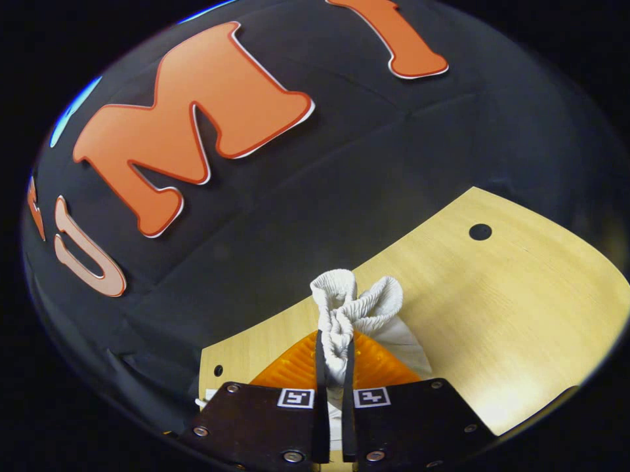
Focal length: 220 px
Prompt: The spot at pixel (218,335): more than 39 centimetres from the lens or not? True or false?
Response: true

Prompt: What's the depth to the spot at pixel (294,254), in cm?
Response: about 41.2 centimetres

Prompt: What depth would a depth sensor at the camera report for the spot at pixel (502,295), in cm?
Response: about 22.8 centimetres

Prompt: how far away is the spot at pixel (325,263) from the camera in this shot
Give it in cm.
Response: about 45.0 centimetres

